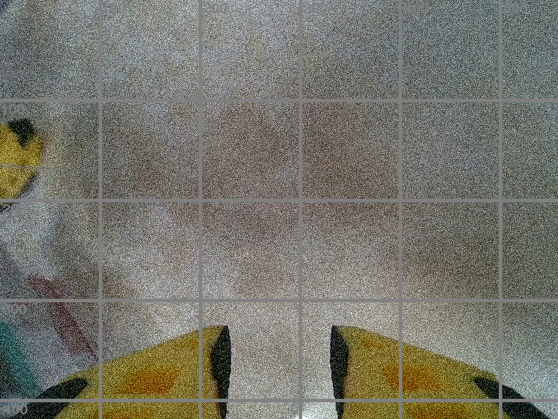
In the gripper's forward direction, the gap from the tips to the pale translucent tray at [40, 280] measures 14.5 centimetres.
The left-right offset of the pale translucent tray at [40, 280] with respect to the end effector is 18.4 centimetres left.
